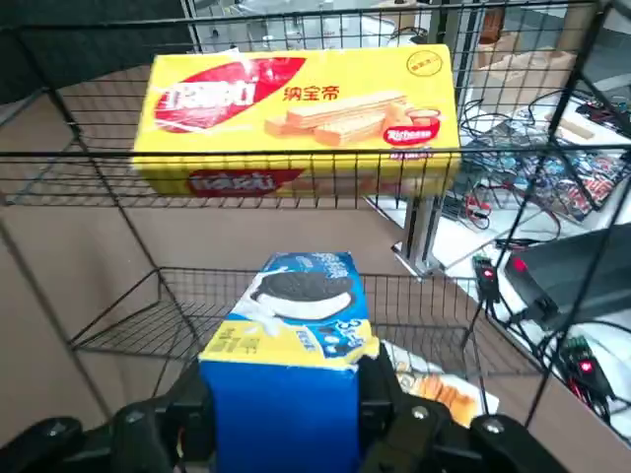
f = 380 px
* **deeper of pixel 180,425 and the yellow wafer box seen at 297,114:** The yellow wafer box seen at 297,114
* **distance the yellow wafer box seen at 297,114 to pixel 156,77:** 0.104 meters
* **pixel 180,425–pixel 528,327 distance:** 0.579 meters
